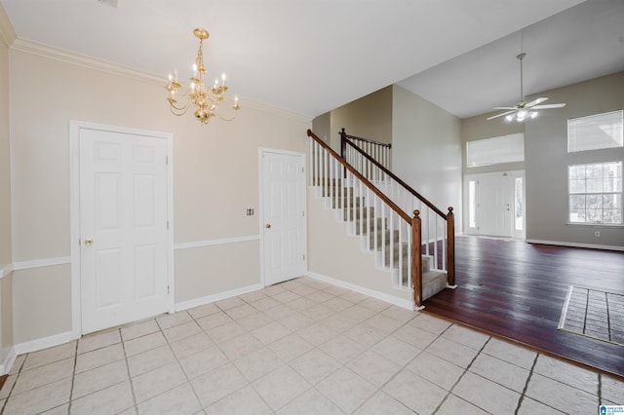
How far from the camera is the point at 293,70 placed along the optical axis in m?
2.93

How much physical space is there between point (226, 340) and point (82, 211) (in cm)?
197

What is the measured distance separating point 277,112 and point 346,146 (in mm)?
1555

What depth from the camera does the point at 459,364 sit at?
2031 millimetres

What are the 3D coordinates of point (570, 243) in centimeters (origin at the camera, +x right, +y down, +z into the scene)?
(657, 90, 634)

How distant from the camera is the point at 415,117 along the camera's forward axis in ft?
21.2

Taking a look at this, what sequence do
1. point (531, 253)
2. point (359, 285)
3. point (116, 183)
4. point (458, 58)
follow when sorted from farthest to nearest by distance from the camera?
point (531, 253)
point (458, 58)
point (359, 285)
point (116, 183)

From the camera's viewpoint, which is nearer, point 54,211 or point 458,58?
point 54,211

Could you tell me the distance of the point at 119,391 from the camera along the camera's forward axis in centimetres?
183

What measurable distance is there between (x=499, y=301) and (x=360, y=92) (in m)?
3.34

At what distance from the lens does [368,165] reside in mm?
5145

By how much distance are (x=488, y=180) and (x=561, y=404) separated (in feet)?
26.1

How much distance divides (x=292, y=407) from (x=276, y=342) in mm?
805

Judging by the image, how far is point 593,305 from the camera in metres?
2.99

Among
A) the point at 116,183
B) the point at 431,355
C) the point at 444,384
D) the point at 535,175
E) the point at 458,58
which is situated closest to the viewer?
the point at 444,384

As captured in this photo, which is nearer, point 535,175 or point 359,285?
point 359,285

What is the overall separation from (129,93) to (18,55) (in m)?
0.83

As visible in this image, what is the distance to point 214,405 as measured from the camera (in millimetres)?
1671

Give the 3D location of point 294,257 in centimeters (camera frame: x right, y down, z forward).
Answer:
(-30, 87, 432)

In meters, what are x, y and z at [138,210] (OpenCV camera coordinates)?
(-1.99, 0.04, 2.87)

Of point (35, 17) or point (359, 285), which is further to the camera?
point (359, 285)

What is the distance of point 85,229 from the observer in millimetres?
2572

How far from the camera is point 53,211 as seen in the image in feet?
7.95
